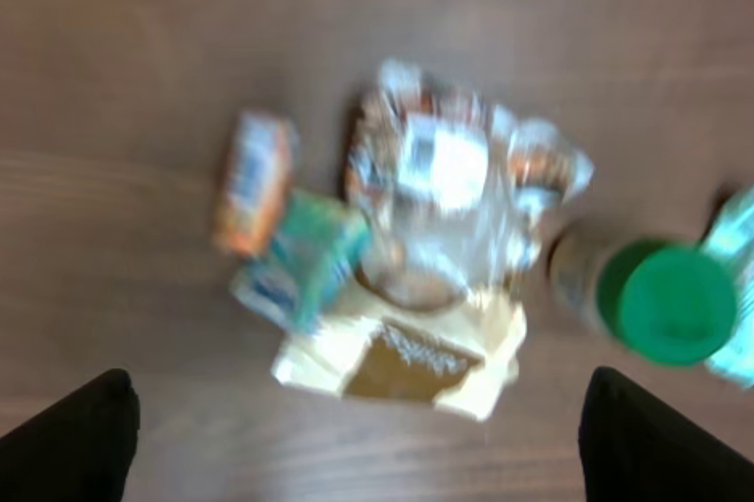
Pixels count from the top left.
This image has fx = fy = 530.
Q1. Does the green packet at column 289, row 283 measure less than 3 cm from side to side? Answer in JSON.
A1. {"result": false}

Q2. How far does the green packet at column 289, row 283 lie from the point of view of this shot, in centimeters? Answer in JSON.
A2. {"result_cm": 28.5}

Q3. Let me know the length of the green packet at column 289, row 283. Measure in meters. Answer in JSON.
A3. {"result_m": 0.076}

